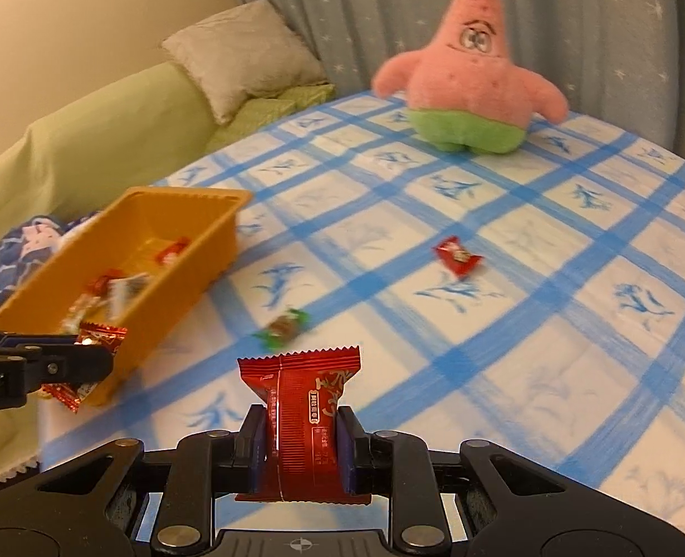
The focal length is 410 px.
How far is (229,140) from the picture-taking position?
1.18m

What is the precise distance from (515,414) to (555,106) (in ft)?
1.31

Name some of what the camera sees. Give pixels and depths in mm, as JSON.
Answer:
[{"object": "blue patterned cloth", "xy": [23, 249], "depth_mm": 961}, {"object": "bright red snack packet", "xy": [302, 394], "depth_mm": 136}]

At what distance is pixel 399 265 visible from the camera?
0.38 meters

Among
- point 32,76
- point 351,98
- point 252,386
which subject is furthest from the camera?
point 32,76

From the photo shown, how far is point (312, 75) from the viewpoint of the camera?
1.31 m

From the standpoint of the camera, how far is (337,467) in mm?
116

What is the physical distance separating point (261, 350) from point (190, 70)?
4.105 ft

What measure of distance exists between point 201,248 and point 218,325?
72 mm

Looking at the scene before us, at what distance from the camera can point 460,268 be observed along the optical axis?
1.134 ft

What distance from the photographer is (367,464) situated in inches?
3.64

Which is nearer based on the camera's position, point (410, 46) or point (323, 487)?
point (323, 487)

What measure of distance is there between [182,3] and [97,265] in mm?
1463

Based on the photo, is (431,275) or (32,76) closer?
(431,275)

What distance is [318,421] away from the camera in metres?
0.13

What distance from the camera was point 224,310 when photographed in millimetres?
371

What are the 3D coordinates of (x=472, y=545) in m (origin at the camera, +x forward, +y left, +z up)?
(0.052, -0.021, -0.040)

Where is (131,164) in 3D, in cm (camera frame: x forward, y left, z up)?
(126.4, 71.3, 40.8)
